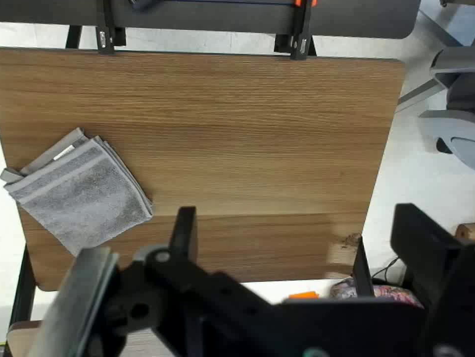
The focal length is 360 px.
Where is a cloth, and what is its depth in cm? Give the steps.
Pixel: (84, 196)
Endpoints: (34, 218), (126, 166)
Apparent size = √((126 − 34)² + (218 − 166)²) = 106 px
Physical size ≈ 17.5 cm
Depth = focal length × physical size ÷ apparent size = 360 × 17.5 ÷ 106 = 59.4 cm
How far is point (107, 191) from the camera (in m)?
0.572
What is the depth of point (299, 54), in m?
0.543
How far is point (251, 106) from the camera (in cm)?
57.5
